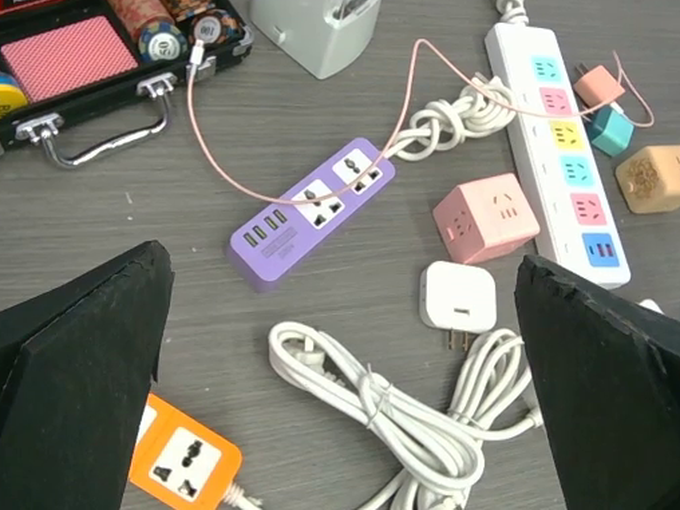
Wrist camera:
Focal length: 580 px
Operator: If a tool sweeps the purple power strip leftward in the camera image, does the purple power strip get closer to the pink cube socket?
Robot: No.
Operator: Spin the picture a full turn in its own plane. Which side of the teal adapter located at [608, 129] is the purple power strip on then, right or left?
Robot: Left.
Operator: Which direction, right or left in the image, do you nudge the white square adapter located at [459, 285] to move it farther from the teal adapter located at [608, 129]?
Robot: Left.
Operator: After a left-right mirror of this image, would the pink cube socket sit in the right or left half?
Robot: Left.
